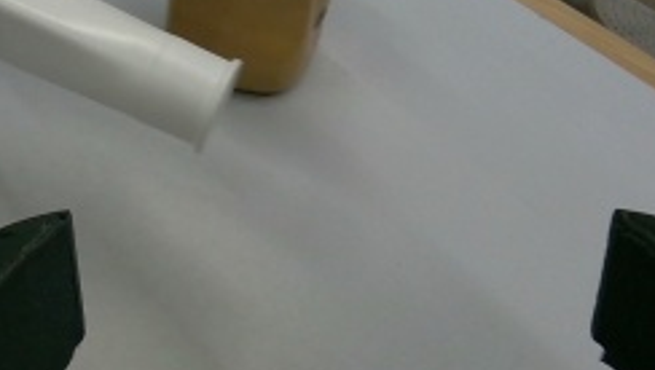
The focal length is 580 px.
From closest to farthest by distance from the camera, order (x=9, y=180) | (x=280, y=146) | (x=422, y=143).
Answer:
(x=9, y=180) < (x=280, y=146) < (x=422, y=143)

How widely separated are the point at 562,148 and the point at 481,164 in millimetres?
54

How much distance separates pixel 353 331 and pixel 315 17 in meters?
0.129

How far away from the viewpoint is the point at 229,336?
0.574 feet

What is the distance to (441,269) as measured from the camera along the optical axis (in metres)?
0.219

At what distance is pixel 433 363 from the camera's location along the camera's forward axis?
7.50 inches

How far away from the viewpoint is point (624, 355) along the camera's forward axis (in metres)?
0.090

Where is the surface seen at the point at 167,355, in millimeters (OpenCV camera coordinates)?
(-47, 50, 165)

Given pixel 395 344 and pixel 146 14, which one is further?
pixel 146 14

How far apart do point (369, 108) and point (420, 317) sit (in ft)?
0.359

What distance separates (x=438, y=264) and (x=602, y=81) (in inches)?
7.90

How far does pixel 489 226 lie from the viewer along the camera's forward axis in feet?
0.796

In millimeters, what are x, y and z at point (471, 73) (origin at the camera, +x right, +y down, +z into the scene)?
(76, -60, 320)

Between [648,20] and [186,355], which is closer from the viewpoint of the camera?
[186,355]

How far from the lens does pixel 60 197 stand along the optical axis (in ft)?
0.626

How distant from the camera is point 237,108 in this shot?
0.247 metres

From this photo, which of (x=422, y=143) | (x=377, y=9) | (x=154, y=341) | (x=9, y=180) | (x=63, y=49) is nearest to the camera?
(x=63, y=49)

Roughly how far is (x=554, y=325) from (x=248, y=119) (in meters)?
0.143

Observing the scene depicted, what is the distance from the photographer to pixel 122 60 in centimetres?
13.7

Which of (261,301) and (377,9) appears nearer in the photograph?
(261,301)

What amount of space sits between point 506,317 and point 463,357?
27mm

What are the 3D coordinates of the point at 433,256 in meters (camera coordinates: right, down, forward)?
(0.039, 0.027, 0.223)

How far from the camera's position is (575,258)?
0.802 ft
